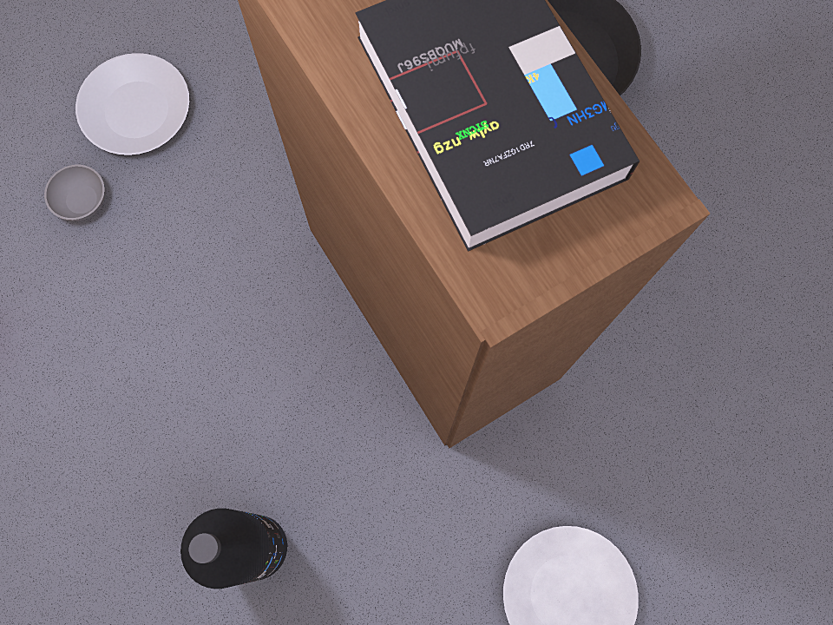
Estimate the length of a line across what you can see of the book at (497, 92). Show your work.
True size ≈ 13.6 cm
Edges: (409, 138), (575, 53)
Size in the image = √((575 - 409)² + (138 - 53)²) = 186 px
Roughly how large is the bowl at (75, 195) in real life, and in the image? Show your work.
True size ≈ 8.6 cm
Edges: (75, 165), (75, 220)
Size in the image = 220 - 165 = 55 px
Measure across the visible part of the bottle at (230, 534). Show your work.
True size ≈ 8.5 cm
Edges: (225, 508), (241, 583)
Size in the image = √((241 - 225)² + (583 - 508)²) = 77 px
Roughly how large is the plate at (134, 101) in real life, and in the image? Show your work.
True size ≈ 17.7 cm
Edges: (93, 143), (171, 64)
Size in the image = √((171 - 93)² + (143 - 64)²) = 111 px
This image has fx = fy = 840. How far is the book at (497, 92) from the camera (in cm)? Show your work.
Distance = focal length · true size / size in the image = 840 · 13.6 / 186 = 61.4 cm
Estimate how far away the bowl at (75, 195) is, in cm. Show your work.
Distance = focal length · true size / size in the image = 840 · 8.6 / 55 = 131.3 cm
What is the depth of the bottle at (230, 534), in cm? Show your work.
Distance = focal length · true size / size in the image = 840 · 8.5 / 77 = 92.7 cm
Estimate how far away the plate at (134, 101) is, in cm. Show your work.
Distance = focal length · true size / size in the image = 840 · 17.7 / 111 = 133.9 cm
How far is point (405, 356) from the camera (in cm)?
105.6
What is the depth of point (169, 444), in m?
1.213
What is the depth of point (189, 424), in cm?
122.1
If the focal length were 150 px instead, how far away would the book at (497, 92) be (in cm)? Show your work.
Distance = focal length · true size / size in the image = 150 · 13.6 / 186 = 11.0 cm
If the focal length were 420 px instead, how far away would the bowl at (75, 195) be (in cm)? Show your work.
Distance = focal length · true size / size in the image = 420 · 8.6 / 55 = 65.7 cm
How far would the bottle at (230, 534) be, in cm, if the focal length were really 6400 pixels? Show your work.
Distance = focal length · true size / size in the image = 6400 · 8.5 / 77 = 706.5 cm
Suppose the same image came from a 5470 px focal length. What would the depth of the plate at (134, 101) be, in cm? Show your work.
Distance = focal length · true size / size in the image = 5470 · 17.7 / 111 = 872.2 cm
